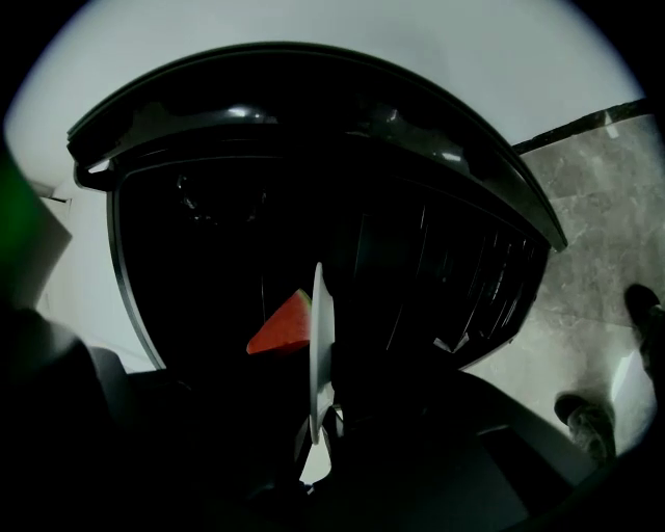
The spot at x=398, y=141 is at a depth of 8.2cm.
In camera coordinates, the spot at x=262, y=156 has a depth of 10.4cm.
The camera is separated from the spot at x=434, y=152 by 8.5cm.
